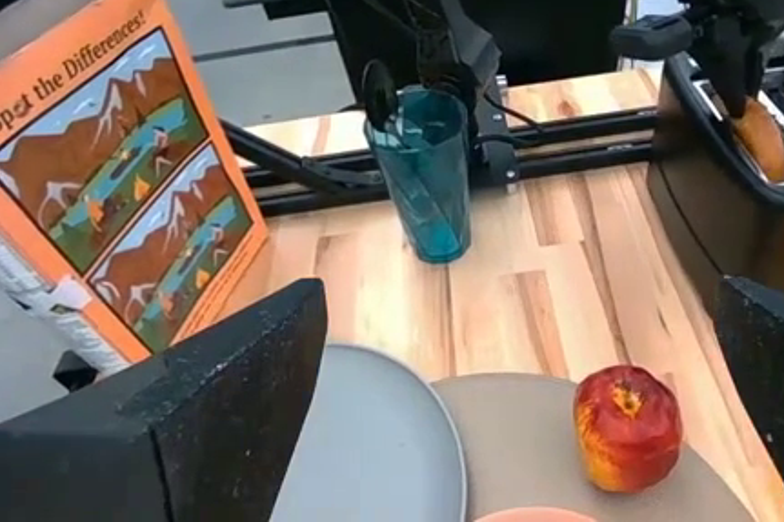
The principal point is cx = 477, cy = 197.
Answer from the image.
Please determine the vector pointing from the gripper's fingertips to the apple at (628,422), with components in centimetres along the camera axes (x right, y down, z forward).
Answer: (9.0, 12.6, 26.8)
